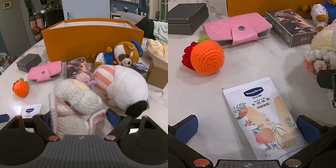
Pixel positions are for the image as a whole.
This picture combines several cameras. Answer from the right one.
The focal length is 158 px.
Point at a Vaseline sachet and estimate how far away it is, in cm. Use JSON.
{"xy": [262, 118], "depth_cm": 15.5}
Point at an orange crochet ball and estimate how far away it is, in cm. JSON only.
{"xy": [207, 57], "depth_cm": 17.0}
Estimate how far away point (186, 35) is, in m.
0.259
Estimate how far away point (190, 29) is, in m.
0.247
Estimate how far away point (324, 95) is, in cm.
17.6
